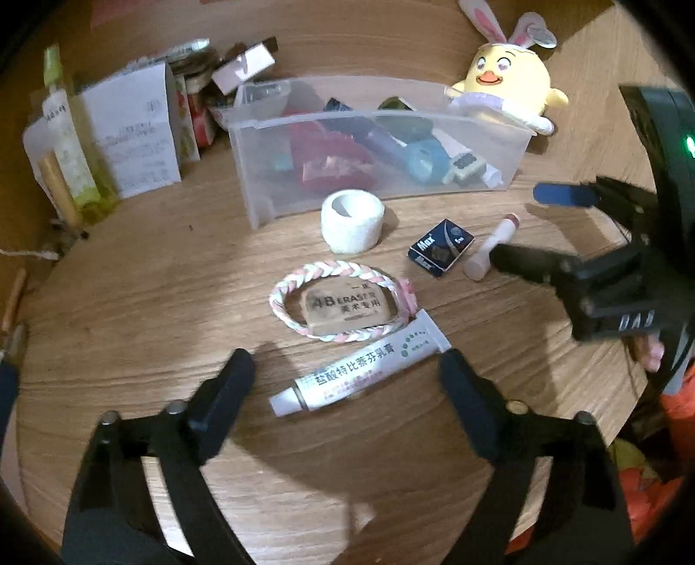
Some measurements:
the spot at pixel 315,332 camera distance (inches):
4.8
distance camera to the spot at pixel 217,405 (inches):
2.8
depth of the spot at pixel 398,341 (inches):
4.7
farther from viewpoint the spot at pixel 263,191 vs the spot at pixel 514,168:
spot at pixel 514,168
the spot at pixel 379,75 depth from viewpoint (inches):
13.0
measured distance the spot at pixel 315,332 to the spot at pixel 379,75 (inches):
16.3
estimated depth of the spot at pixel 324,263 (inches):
5.7
